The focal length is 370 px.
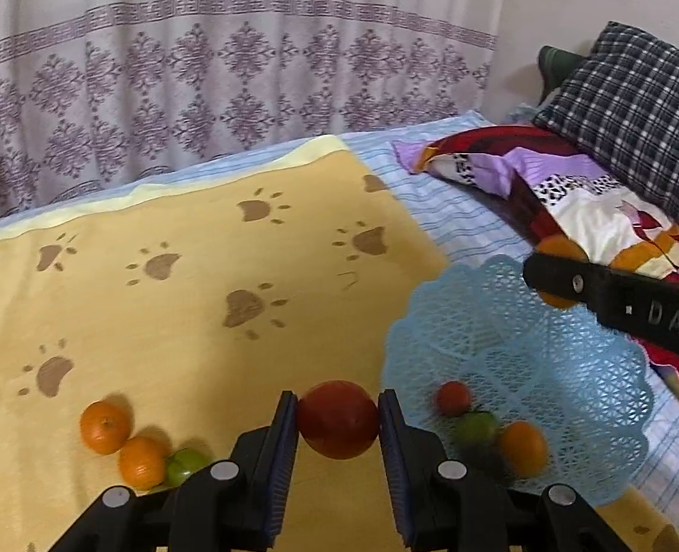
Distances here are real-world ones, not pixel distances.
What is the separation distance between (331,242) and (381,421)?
29.8 cm

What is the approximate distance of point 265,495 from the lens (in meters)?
0.067

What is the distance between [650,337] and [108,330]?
1.191ft

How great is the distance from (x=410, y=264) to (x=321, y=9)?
2.255ft

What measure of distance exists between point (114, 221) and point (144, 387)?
24.3cm

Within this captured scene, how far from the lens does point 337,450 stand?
10.8cm

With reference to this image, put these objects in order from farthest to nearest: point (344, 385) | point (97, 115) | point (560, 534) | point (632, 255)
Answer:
point (97, 115) → point (632, 255) → point (344, 385) → point (560, 534)

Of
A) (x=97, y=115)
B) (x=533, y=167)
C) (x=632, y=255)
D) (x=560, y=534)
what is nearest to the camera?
(x=560, y=534)

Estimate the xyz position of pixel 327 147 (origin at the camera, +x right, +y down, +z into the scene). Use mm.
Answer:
(-16, -181, 494)

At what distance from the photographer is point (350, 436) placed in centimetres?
10.7

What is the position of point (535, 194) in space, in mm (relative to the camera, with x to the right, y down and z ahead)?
(232, -101, 384)

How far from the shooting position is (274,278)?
34.5 centimetres

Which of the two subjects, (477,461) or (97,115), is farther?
(97,115)

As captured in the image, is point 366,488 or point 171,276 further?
point 171,276

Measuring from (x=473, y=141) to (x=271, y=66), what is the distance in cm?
46.0

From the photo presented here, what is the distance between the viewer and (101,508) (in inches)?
2.07

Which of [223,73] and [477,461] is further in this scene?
[223,73]

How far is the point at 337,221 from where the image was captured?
1.384ft

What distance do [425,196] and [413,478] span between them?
48.9 centimetres

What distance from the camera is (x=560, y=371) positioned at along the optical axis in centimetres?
26.8

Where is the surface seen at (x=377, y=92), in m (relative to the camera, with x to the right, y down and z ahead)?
(0.094, -0.460, 0.829)

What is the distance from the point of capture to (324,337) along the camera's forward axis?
0.970 feet

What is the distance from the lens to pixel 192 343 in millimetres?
282
